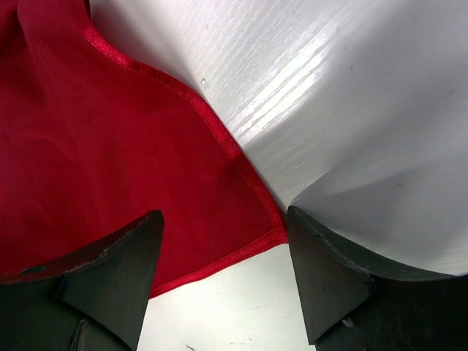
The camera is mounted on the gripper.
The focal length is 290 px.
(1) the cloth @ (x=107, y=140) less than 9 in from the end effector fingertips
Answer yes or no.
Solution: yes
